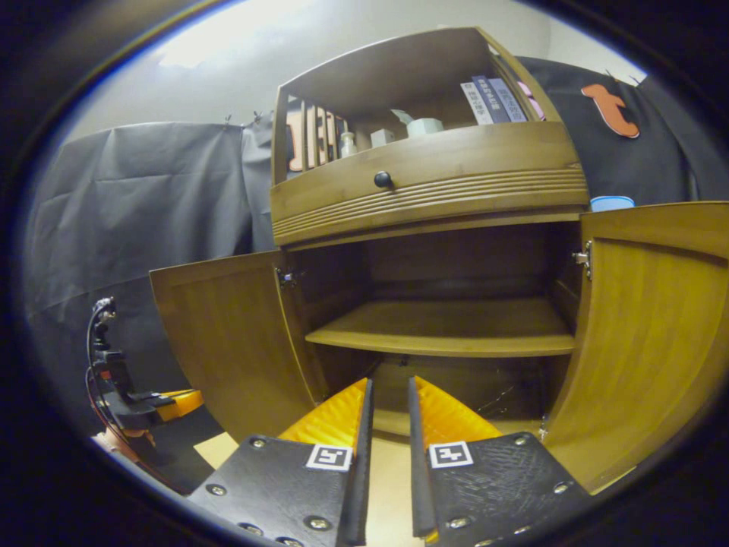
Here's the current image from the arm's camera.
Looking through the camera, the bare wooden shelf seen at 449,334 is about 41.1 cm away.
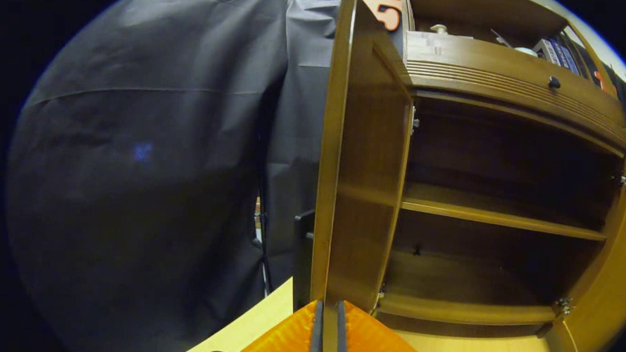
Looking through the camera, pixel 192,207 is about 46.6 cm away.
